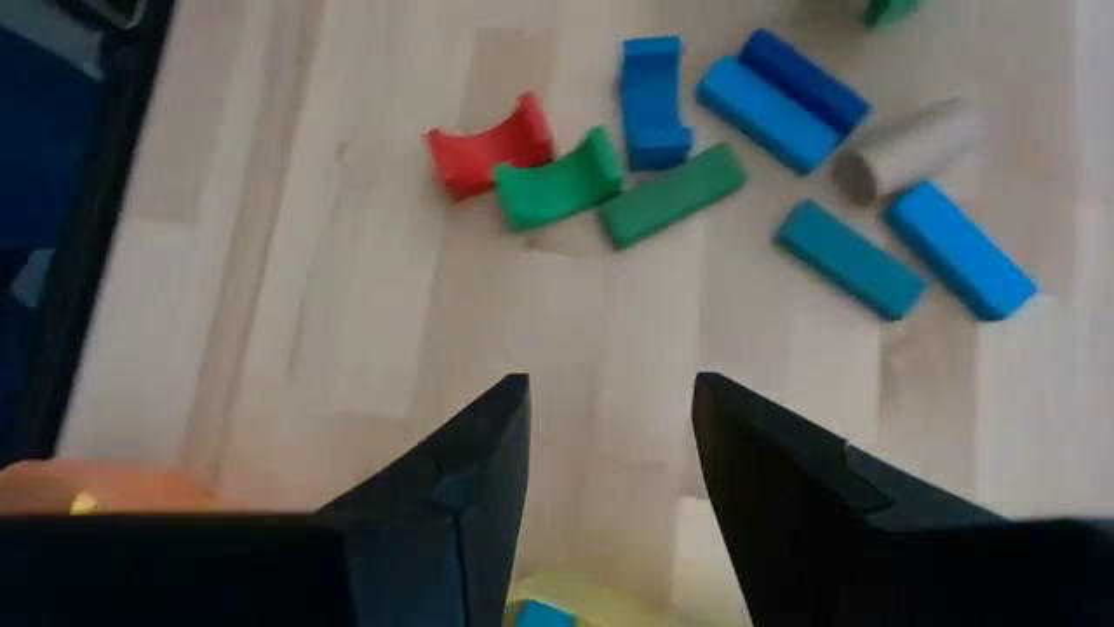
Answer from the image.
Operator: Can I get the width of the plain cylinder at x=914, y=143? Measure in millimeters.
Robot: 30 millimeters.
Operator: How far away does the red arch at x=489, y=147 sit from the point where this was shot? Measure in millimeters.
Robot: 299 millimeters.
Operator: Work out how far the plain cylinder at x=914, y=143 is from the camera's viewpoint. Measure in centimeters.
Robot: 27.6 centimeters.
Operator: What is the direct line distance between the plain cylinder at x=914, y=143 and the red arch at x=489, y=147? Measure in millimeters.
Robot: 213 millimeters.
